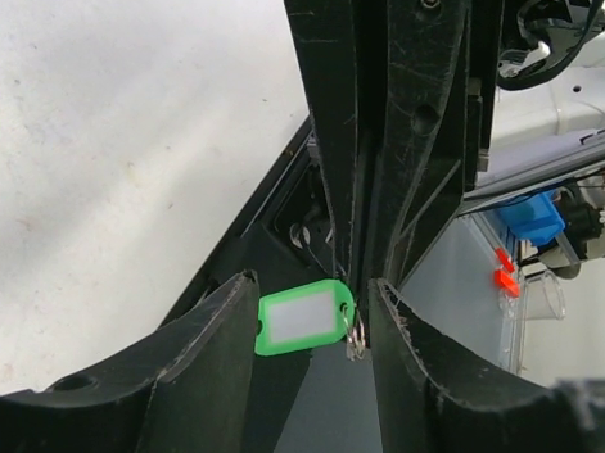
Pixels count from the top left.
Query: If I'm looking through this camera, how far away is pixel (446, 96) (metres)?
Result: 0.155 metres.
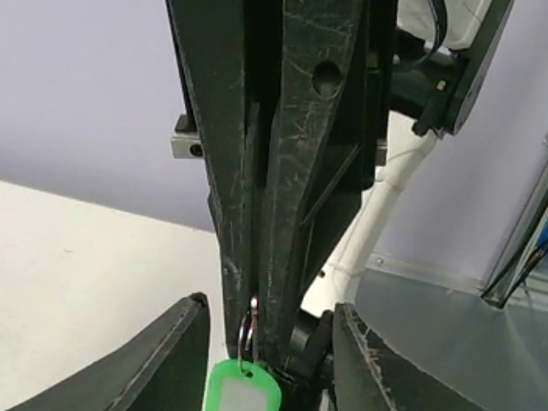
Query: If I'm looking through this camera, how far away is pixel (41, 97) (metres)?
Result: 0.858 metres.
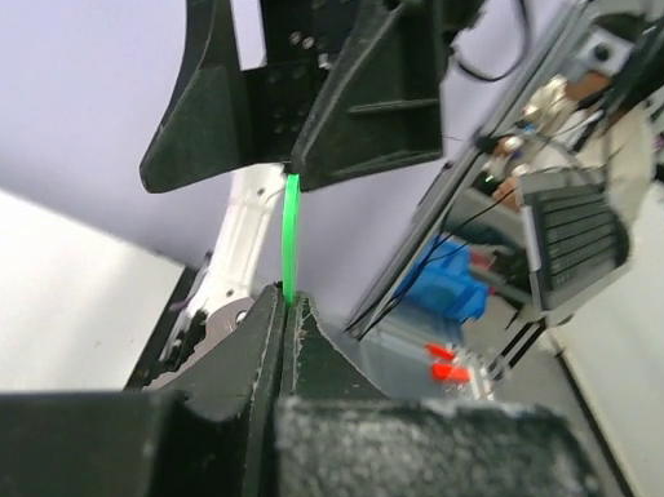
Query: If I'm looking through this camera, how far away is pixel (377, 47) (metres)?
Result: 0.192 metres.
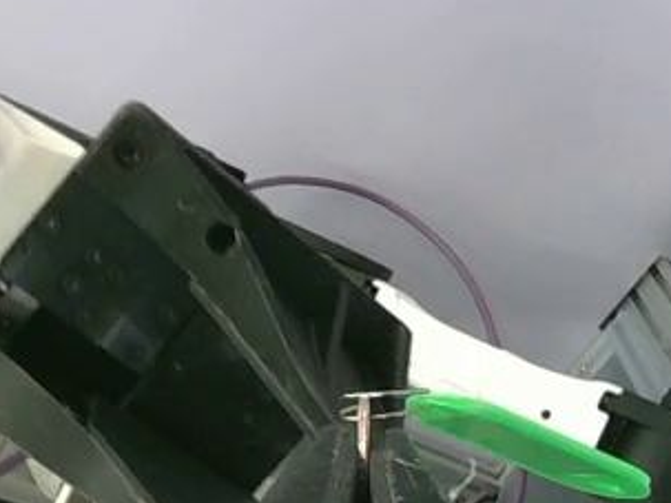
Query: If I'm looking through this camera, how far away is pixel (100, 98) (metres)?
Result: 0.712 metres.
